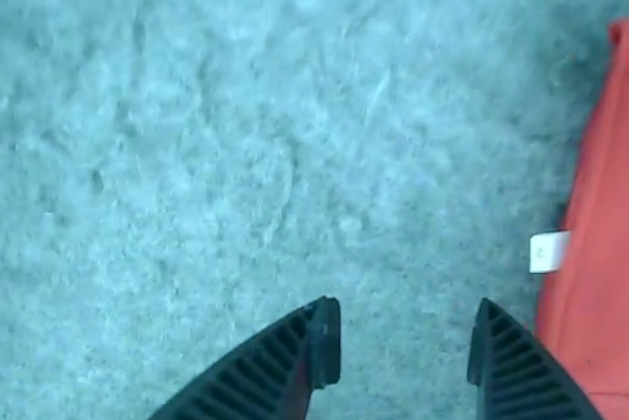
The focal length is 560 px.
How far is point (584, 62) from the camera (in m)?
0.219
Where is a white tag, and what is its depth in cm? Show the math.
Location: (549, 247)
Opposite edges: (549, 233), (549, 270)
Apparent size = 270 - 233 = 37 px
Actual size ≈ 1.5 cm
Depth = focal length · actual size / apparent size = 560 · 1.5 / 37 = 22.7 cm
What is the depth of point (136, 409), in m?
0.264
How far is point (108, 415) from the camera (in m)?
0.265
